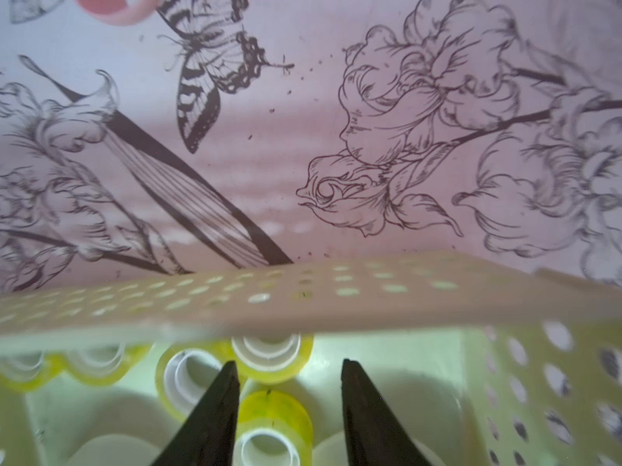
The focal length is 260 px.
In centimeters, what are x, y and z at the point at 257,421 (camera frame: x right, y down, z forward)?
(-2.9, 9.2, 13.8)

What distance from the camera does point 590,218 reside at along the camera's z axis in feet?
0.447

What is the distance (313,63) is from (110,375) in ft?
0.618

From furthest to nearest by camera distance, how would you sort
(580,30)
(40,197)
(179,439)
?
1. (40,197)
2. (580,30)
3. (179,439)

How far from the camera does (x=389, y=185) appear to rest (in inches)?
5.40

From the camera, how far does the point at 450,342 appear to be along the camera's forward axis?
0.477 feet

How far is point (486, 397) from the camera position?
0.138 m

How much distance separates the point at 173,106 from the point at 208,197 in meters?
0.049

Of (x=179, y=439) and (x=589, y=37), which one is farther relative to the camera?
(x=589, y=37)

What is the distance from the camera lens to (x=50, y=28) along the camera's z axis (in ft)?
0.433

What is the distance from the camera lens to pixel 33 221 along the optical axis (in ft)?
0.485

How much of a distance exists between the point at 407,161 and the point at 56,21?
202 mm

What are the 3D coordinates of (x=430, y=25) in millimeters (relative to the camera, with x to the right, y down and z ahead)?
(56, -91, 127)

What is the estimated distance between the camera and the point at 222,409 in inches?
2.97

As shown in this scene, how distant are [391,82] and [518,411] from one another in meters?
0.147

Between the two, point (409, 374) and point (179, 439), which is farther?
point (409, 374)

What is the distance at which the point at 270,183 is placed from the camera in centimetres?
13.9
